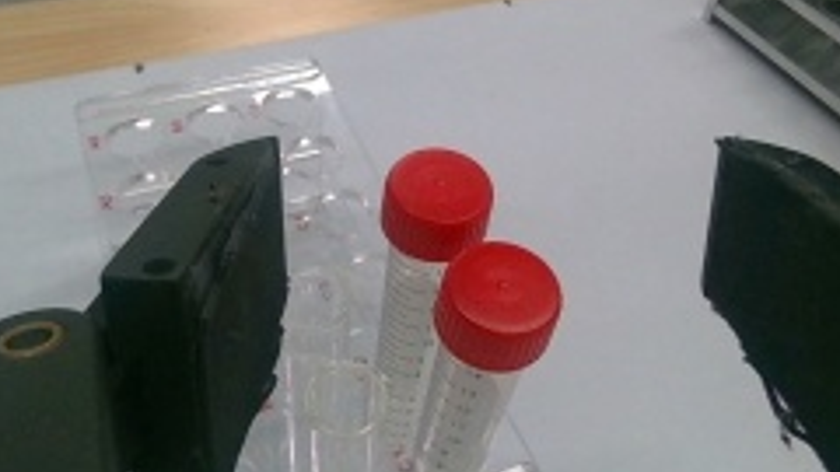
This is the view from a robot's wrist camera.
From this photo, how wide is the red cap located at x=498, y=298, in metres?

0.019 metres

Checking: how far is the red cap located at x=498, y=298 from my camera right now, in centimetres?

12.8 centimetres

